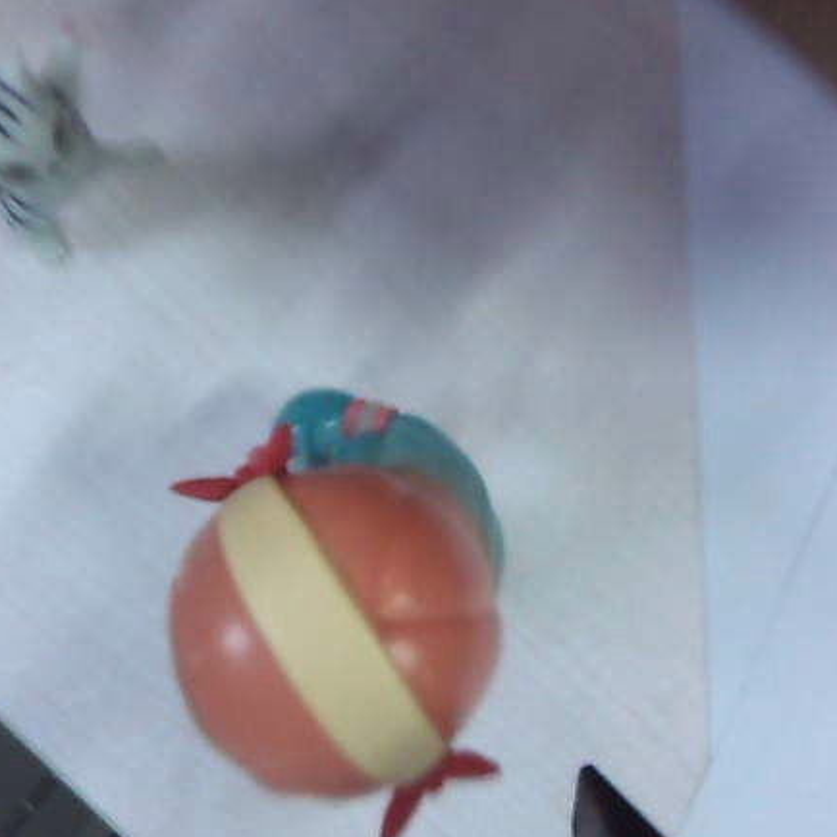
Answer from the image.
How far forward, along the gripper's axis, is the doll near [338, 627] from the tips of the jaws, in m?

~0.010 m

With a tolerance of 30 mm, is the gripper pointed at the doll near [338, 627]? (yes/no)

yes

